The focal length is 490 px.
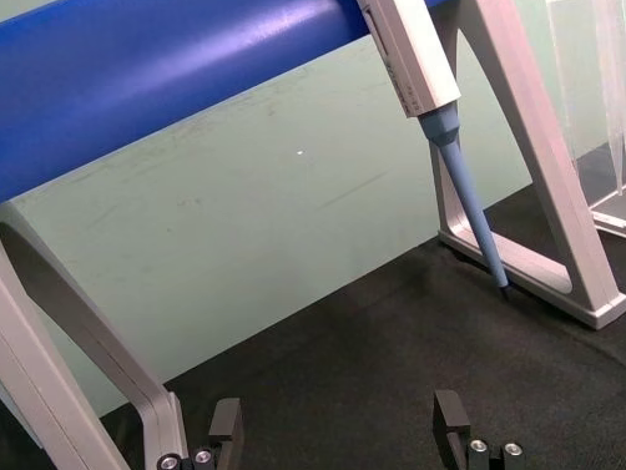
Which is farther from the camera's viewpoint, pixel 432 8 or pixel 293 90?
pixel 293 90

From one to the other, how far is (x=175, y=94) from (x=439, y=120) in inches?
5.10

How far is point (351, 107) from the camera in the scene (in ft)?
2.380

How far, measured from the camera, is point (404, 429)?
28.8cm

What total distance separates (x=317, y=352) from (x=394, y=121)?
0.477 m

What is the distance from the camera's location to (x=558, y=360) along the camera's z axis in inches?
11.12

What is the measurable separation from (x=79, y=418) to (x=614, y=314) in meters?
0.298

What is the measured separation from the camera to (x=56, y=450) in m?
0.224

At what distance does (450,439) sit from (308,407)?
19.0 cm

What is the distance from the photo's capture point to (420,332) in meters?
0.351

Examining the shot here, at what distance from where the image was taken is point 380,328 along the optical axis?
0.372 meters

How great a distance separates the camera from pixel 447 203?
420mm

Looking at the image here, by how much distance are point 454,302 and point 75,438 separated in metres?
0.256

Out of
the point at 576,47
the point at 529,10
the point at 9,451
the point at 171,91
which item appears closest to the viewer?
the point at 171,91

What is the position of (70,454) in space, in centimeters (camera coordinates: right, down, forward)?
(-11.0, 9.9, 22.6)

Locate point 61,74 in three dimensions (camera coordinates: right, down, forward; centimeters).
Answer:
(-11.4, -7.3, 22.1)

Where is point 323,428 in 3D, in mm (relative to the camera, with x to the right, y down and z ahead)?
(7, 122, 314)

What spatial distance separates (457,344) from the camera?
1.069ft

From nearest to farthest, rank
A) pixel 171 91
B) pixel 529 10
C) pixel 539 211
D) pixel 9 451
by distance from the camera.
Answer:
pixel 171 91
pixel 539 211
pixel 9 451
pixel 529 10

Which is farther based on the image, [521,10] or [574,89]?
[521,10]

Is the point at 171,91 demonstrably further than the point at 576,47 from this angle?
No

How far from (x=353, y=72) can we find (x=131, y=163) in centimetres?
33.7

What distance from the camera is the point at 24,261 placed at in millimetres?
271
